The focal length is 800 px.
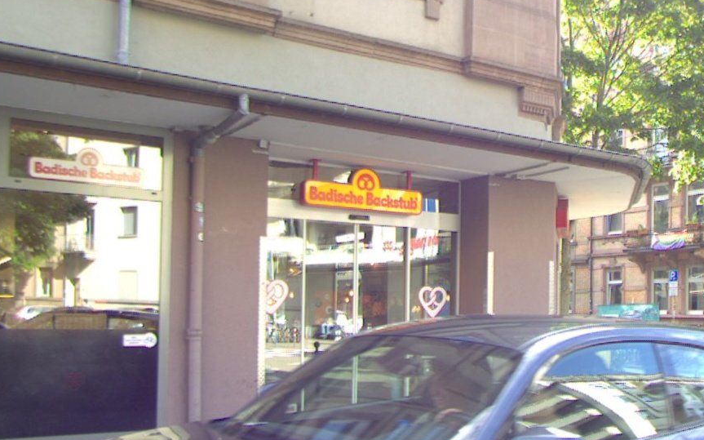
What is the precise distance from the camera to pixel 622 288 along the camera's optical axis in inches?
1439

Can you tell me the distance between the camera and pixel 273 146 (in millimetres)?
8824

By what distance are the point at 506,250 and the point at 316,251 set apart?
9.74m

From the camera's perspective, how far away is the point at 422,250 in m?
16.0

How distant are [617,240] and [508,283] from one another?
2926 centimetres

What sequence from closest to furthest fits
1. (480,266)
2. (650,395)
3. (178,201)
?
(650,395) → (178,201) → (480,266)

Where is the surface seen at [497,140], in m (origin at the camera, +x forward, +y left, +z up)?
(8.52, -1.55, 0.80)

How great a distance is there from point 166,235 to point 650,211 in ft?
106

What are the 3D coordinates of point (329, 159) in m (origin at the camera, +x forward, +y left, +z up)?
(9.43, 0.24, 0.66)

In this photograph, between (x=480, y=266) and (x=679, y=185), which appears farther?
(x=679, y=185)

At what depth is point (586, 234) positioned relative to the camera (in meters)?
38.7

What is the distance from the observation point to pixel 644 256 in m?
35.6

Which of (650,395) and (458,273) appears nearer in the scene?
(650,395)

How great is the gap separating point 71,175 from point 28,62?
1328mm

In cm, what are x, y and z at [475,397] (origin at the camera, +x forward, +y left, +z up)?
(383, -61, -83)

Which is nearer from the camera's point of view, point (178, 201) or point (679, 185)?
point (178, 201)

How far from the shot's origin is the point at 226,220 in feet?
26.5

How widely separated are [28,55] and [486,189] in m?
5.38

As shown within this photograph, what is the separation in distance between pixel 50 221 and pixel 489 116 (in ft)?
40.3

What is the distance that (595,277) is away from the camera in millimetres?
38020

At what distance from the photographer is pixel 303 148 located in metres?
8.95

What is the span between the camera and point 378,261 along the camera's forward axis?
1573 cm

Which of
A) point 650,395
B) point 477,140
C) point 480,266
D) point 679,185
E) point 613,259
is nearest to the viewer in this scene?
point 650,395
